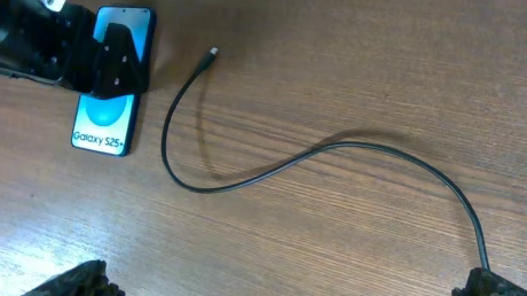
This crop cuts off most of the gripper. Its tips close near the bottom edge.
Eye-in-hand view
Question: Determine the axial distance between the fingertips and the phone. In m, please. Reply in plain English.
Answer: The along-axis distance from the fingertips to the phone works out to 0.291 m.

Question: Looking at the image, is the phone situated on the gripper's left or right? Reply in plain English.
Answer: The phone is positioned to the gripper's left.

